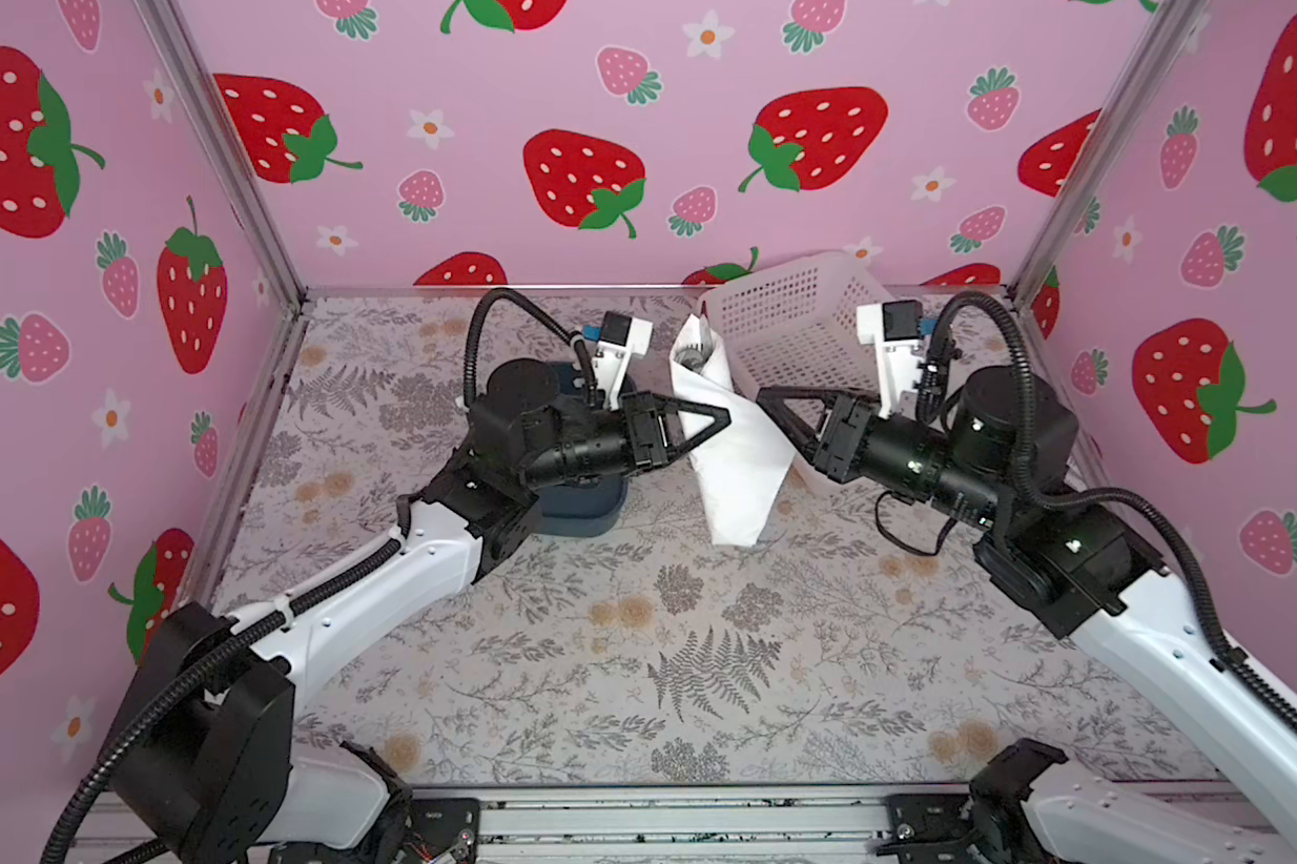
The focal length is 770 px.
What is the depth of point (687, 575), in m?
0.939
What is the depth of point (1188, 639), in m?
0.461
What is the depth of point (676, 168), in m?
1.115
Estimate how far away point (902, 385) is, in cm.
60.3
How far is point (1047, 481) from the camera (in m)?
0.521
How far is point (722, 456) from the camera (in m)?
0.695
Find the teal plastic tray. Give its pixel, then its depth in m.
(584, 508), 0.921 m
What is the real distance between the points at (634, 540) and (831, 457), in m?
0.430
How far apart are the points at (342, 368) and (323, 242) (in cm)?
21.4
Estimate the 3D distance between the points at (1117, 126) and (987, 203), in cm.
19.3
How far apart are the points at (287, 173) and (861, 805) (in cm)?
107.4
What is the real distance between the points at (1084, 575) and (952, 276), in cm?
87.0
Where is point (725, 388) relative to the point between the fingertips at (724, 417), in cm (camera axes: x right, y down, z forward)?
0.0, -2.7, -0.5
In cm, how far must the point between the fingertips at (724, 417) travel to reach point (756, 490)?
7.1
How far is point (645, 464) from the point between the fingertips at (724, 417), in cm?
10.6
